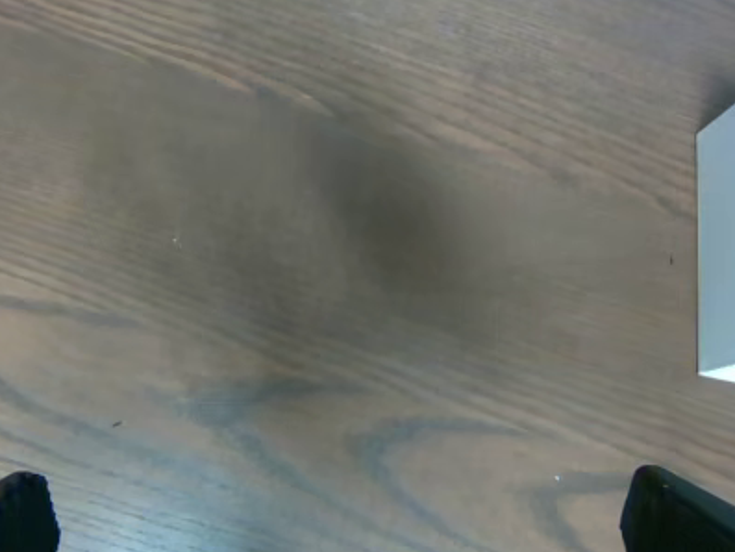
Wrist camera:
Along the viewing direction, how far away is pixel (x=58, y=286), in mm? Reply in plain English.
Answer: Close to 353 millimeters.
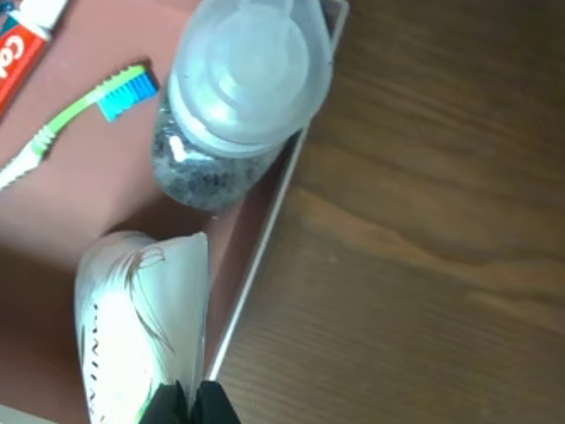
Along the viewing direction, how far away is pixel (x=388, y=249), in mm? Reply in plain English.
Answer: Close to 308 millimeters.
